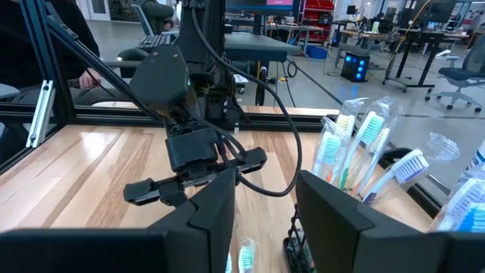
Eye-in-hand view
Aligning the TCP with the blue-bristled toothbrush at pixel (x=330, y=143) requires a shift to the right.
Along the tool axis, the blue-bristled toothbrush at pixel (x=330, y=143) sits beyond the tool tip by 3.8 inches.
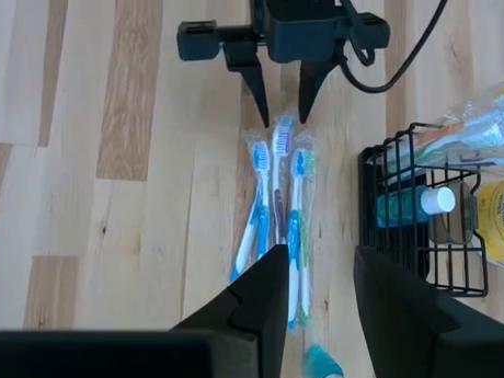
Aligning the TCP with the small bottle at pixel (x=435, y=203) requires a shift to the right.
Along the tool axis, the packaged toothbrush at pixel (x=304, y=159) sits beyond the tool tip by 10.2 inches.
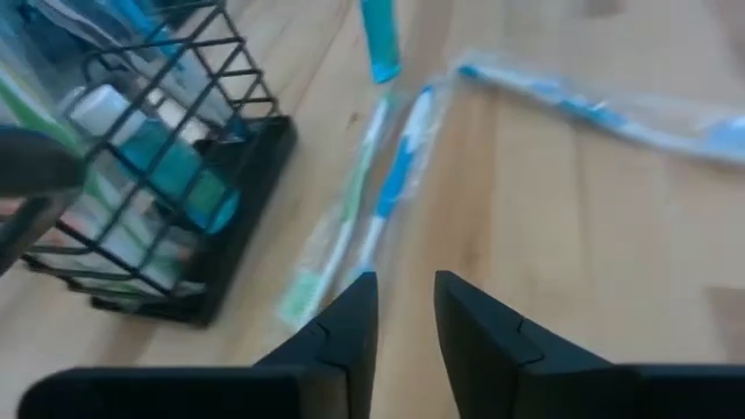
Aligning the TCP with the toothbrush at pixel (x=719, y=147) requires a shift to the right.
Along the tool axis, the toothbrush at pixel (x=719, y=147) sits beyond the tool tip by 3.8 inches.
